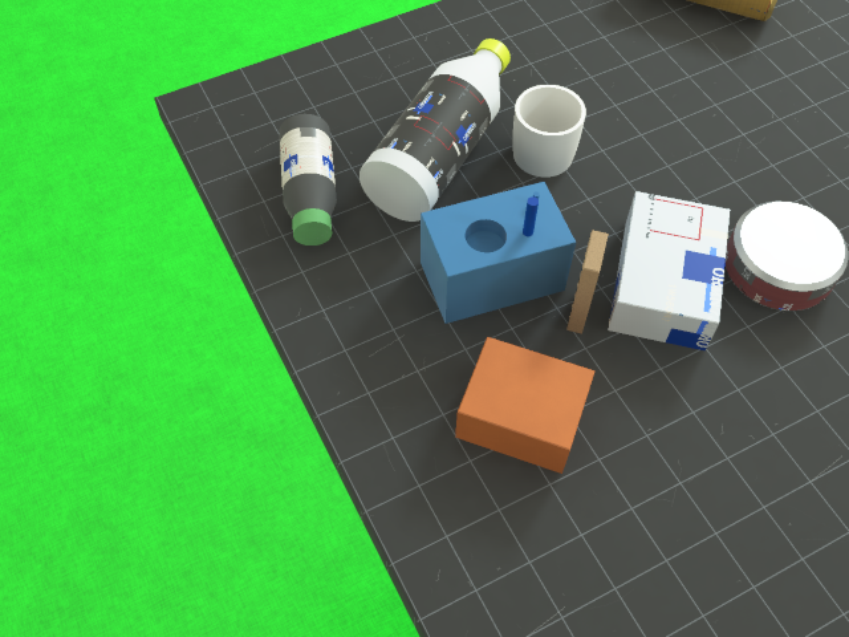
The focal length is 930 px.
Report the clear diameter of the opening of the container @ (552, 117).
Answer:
2in
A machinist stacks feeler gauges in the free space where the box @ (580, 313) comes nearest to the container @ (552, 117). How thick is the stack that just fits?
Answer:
5in
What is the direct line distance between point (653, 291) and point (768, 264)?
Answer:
4in
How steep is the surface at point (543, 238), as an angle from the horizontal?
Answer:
0 degrees
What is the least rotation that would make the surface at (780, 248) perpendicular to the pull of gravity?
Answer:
0 degrees
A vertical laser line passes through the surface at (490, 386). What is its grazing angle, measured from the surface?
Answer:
90 degrees
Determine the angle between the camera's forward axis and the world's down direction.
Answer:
32 degrees
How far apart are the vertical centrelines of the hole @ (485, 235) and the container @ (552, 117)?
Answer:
6in
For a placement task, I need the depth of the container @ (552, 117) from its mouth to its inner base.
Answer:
2in
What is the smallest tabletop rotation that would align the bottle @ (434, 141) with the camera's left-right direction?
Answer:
62 degrees
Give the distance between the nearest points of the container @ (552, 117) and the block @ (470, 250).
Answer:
2in
